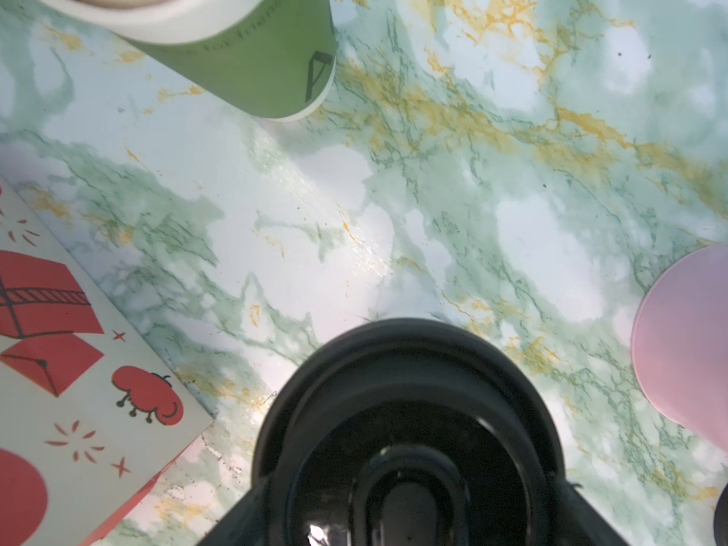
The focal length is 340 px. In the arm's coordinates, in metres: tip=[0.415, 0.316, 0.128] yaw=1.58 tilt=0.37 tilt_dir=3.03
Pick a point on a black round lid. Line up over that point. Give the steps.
Black round lid: at (410, 457)
Spot straight below the gripper: (402, 498)
Gap right in the image ≈ 0.000 m
Gap up in the image ≈ 0.019 m
Image right, in the arm's axes = (cos(yaw), sin(yaw)) = (cos(1.58), sin(1.58)) = (-0.009, 1.000)
Image up, in the arm's axes = (-sin(yaw), cos(yaw)) = (-1.000, -0.009)
Move = gap right * image right + gap up * image up = 0.000 * (-0.009, 1.000) + 0.019 * (-1.000, -0.009) = (-0.019, 0.000) m
Target = tip + move = (0.415, 0.316) + (-0.019, 0.000) = (0.396, 0.316) m
Distance to move = sqrt((-0.019)^2 + 0.000^2) = 0.019 m
Lined up to begin with (within 0.02 m)? 0.019 < 0.02, so yes
